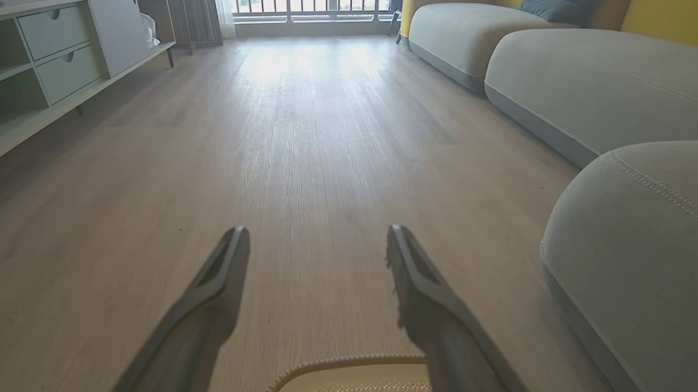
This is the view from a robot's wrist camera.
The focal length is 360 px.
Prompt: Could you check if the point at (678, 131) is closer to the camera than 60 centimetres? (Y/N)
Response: N

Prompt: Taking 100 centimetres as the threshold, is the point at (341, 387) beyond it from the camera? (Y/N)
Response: N

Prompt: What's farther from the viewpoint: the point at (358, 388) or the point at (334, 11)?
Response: point at (334, 11)

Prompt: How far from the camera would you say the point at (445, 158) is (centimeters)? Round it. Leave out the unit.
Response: 123

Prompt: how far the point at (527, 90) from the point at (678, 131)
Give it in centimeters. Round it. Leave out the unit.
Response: 58

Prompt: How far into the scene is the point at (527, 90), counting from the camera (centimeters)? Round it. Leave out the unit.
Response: 132

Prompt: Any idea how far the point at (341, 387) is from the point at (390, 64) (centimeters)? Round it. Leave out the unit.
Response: 210

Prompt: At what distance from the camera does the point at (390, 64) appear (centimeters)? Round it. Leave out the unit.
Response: 224

